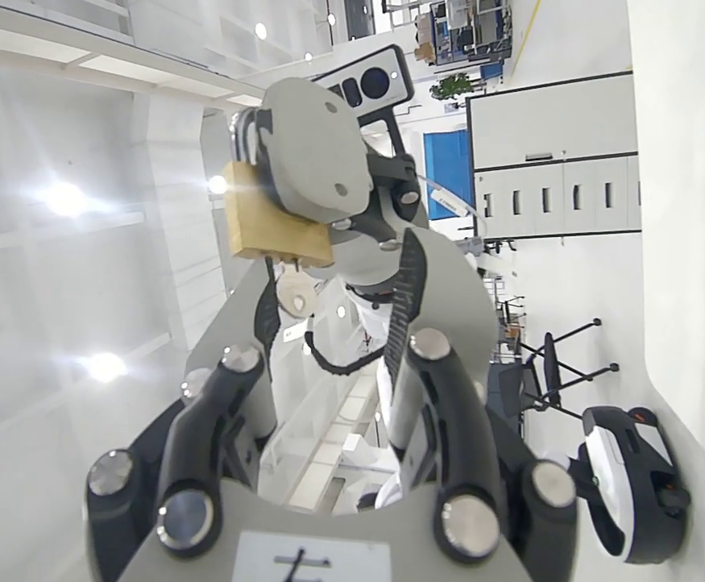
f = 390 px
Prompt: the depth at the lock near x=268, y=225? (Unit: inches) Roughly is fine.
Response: Its depth is about 5 in.

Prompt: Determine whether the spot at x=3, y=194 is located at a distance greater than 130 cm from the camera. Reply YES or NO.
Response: YES

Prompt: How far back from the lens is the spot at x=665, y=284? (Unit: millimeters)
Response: 433 mm.

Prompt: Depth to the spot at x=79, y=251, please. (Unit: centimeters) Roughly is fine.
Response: 329 cm or so.

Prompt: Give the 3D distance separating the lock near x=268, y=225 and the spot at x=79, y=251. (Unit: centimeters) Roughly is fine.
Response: 406 cm or so.

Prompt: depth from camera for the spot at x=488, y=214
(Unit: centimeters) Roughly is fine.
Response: Roughly 210 cm.

